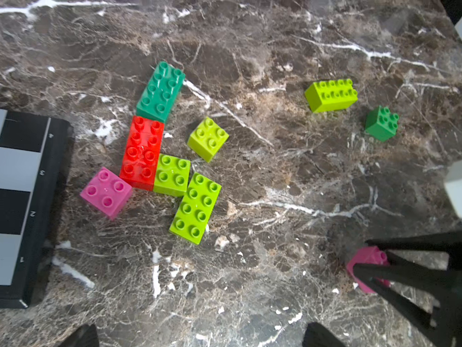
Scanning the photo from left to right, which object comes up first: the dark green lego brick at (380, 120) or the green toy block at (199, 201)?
the green toy block
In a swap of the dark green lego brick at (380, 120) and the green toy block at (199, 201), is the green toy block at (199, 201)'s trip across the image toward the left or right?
right
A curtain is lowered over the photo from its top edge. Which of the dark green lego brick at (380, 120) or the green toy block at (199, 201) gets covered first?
the dark green lego brick
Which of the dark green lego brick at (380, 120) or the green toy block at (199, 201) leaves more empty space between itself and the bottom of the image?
the dark green lego brick
